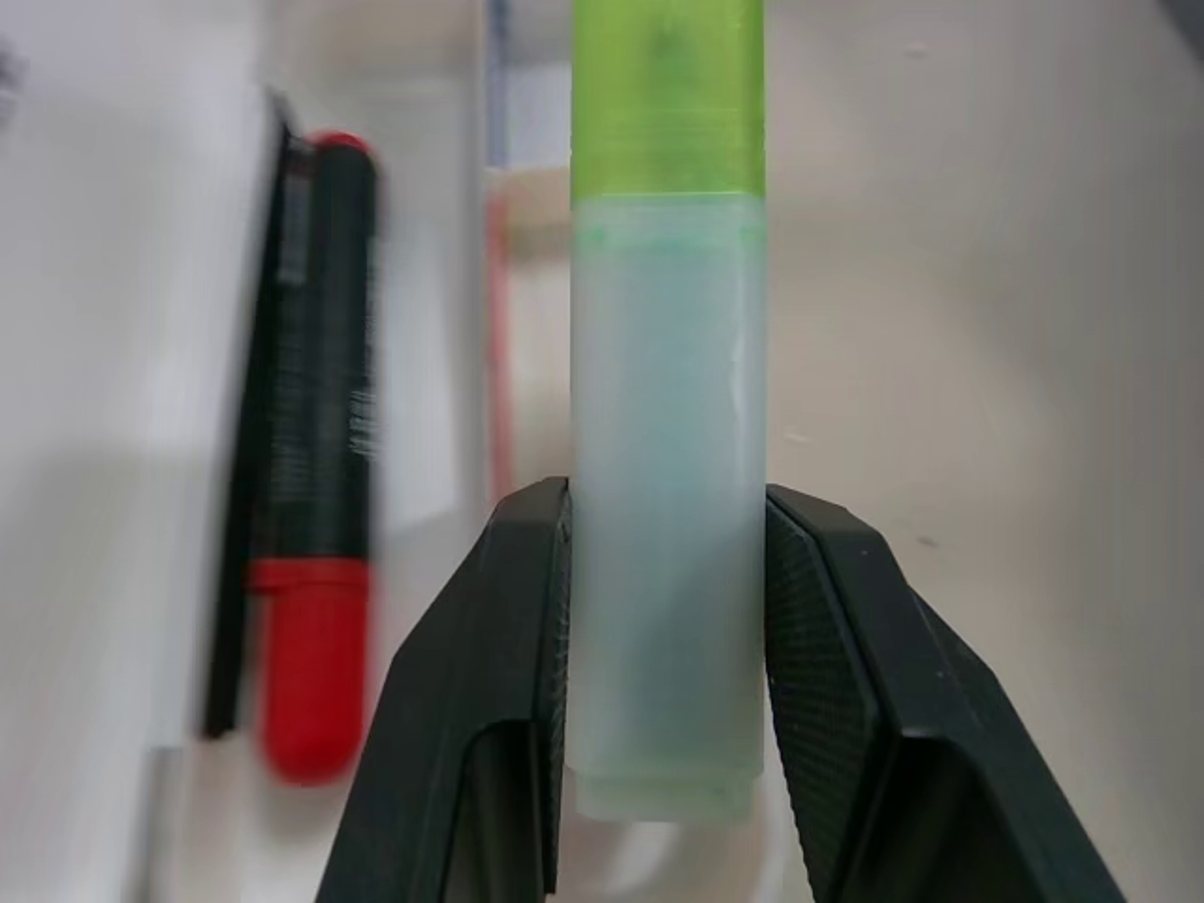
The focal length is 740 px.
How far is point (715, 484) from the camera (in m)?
0.088
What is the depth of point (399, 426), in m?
0.139
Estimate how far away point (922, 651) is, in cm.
6.4
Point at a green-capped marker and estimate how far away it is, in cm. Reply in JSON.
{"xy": [666, 70], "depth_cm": 8.9}
